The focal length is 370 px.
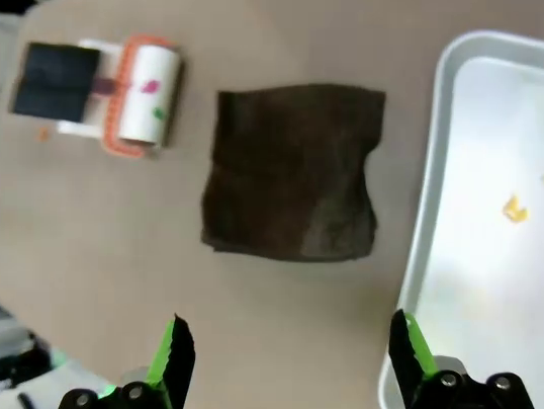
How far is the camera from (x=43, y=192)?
19.82 inches

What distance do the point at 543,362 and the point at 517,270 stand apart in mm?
95

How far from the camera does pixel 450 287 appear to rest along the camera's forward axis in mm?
285

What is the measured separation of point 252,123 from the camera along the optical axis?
35.6 centimetres

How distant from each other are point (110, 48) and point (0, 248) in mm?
467

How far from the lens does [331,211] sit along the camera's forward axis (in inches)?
12.25

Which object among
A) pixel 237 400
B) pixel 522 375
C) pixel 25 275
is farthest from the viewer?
pixel 25 275

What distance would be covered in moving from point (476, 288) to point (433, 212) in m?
0.077

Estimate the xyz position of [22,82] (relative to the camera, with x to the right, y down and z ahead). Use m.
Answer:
(-0.267, -0.132, 0.318)

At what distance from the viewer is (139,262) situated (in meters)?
0.418

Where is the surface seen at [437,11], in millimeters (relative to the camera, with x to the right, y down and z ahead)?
(157, -185, 295)

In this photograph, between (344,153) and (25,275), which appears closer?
(344,153)

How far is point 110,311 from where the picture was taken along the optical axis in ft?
1.439

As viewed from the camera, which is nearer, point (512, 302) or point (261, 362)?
point (512, 302)

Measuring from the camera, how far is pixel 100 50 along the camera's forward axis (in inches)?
13.82

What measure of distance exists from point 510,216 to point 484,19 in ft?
0.604

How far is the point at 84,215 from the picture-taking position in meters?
0.460

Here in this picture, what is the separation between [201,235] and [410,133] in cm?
22.4

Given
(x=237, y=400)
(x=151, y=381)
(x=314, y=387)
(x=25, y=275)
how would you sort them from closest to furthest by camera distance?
(x=151, y=381)
(x=314, y=387)
(x=237, y=400)
(x=25, y=275)

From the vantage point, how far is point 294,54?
350 millimetres

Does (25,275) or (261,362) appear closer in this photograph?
(261,362)

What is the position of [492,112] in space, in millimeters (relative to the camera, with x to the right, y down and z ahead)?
(192, -81, 275)

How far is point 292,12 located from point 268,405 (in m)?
0.413
